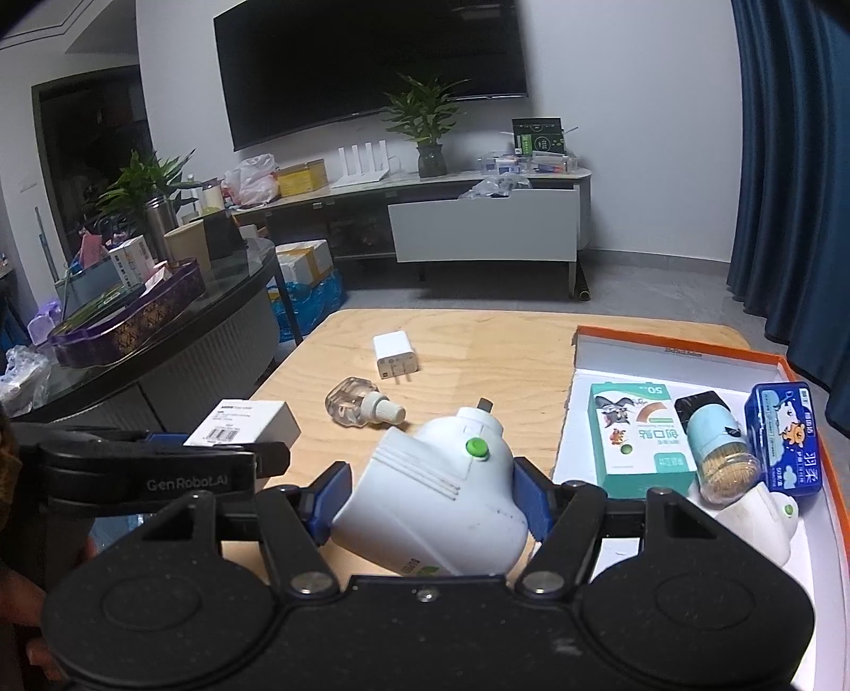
I need the white charger at the orange-rimmed tray near 627,338. Do I move it left or right in the picture? Answer in JSON.
=> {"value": "right"}
Determine if the toothpick jar sits right or left of the white vaporiser in the picture. Answer in JSON.
=> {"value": "right"}
Which horizontal direction does the white vaporiser take toward the green carton near 637,436 in this image, right or left? Answer in JSON.
=> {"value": "right"}
Is the white charger too wide to grasp if the fingers open to 20 mm? Answer in JSON.
=> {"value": true}
Is the white charger farther from the camera or closer to it than the green carton near 637,436? Answer in JSON.
=> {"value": "farther"}
